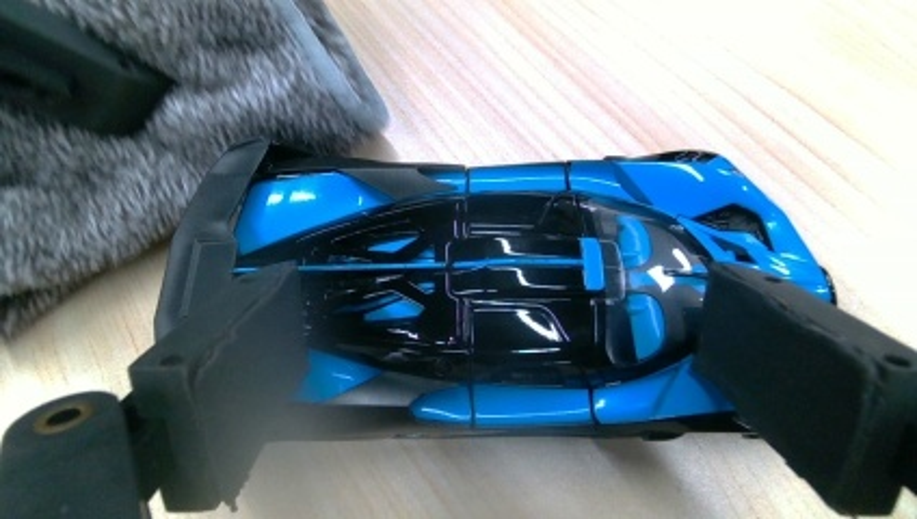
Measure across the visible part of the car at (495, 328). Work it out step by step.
Actual size: about 6.2 cm
Edges: (493, 431), (499, 167)
Size in the image = sqrt((499 - 493)^2 + (431 - 167)^2) = 264 px
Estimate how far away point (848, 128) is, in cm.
14.7
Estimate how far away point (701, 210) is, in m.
0.113
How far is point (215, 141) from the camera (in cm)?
12.0
